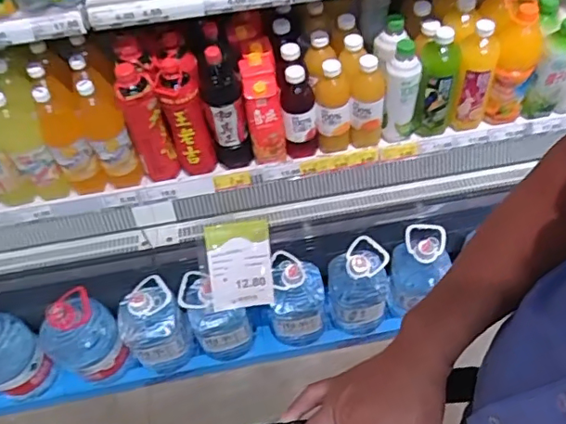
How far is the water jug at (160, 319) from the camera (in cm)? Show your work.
Edges: (135, 287), (177, 371)
Physical size ≈ 23.5 cm
Apparent size = √((177 − 135)² + (371 − 287)²) = 94 px
Focal length ≈ 540 px
Depth = focal length × physical size / apparent size = 540 × 23.5 / 94 = 135.0 cm
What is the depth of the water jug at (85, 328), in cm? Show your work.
Edges: (54, 301), (114, 379)
Physical size ≈ 23.7 cm
Apparent size = √((114 − 54)² + (379 − 301)²) = 98 px
Depth = focal length × physical size / apparent size = 540 × 23.7 / 98 = 130.6 cm
